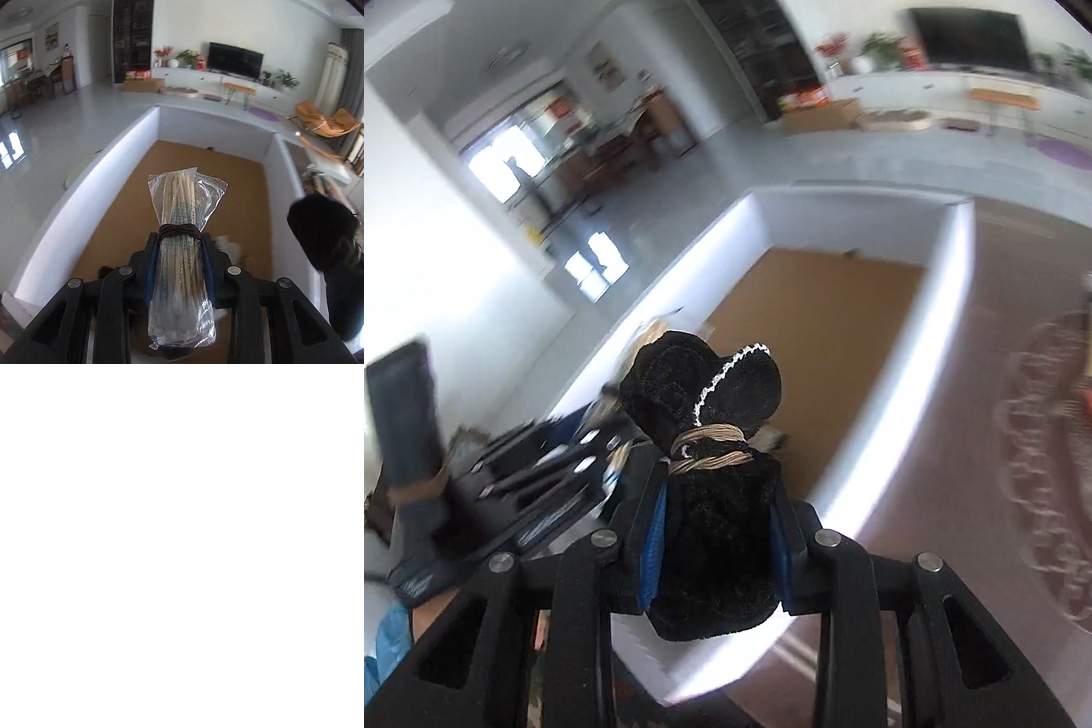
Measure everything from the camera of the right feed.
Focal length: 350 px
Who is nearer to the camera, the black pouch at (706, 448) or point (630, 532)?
point (630, 532)
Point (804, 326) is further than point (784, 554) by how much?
310 mm
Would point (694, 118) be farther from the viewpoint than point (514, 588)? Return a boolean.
true
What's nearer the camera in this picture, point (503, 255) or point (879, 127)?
point (503, 255)
